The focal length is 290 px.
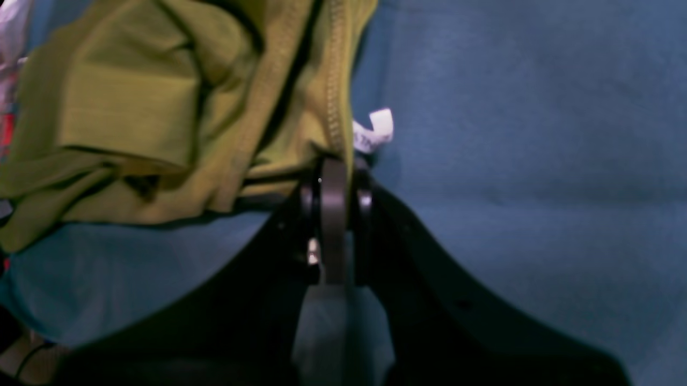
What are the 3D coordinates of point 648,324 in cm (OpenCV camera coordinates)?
(9.6, 4.2, 9.1)

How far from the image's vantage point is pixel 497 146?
11.6 centimetres

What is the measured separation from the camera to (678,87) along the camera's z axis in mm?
92

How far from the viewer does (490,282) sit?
0.114 m

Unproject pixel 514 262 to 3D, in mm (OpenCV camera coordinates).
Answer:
(64, 26, 111)

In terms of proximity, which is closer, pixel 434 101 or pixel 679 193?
pixel 679 193

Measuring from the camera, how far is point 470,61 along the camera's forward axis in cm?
12.2

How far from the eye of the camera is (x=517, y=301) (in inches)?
4.30

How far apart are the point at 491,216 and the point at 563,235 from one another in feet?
0.078

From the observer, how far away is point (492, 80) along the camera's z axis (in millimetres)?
118

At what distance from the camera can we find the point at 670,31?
93mm

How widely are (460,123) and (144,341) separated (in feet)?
0.404

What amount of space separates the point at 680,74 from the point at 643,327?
8.2cm

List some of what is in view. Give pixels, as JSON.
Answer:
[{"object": "small white tag", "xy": [377, 132]}]

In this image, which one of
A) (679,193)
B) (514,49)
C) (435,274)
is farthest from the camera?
(514,49)

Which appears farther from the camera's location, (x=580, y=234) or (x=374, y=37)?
(x=374, y=37)

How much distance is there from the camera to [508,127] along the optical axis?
11.4 cm
